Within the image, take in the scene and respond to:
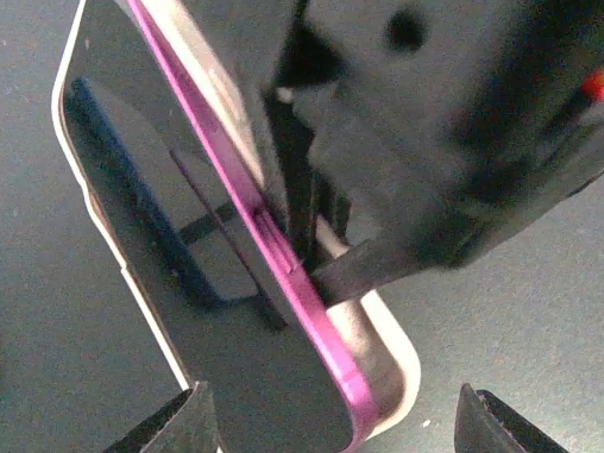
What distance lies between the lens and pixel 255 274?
0.381ft

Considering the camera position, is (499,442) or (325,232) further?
(325,232)

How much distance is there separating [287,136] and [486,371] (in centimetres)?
11.6

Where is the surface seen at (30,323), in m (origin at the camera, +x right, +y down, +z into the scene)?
(-0.098, 0.035, 0.172)

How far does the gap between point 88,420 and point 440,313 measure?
5.04 inches

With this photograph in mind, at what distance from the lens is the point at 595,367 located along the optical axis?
15.6cm

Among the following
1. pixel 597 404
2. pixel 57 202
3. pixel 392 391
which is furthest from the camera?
pixel 57 202

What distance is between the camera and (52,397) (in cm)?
16.3

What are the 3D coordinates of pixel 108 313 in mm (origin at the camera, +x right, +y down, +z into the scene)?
(-70, 31, 171)

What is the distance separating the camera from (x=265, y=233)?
112 millimetres

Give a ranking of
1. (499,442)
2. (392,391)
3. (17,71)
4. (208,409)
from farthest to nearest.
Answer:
(17,71)
(392,391)
(208,409)
(499,442)

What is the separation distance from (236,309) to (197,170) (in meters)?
0.038

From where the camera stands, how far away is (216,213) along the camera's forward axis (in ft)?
0.399

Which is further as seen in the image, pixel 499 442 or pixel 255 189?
pixel 255 189

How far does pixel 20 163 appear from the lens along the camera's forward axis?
0.631ft

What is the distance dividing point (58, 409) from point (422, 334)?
129 millimetres

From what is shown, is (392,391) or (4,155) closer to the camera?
(392,391)

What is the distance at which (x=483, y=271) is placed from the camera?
169mm

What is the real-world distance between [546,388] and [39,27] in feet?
0.824

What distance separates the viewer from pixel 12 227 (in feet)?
0.603

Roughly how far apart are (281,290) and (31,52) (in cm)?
17.2

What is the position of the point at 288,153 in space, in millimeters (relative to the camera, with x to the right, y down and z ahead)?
(-3, -15, 96)

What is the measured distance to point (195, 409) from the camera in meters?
0.083
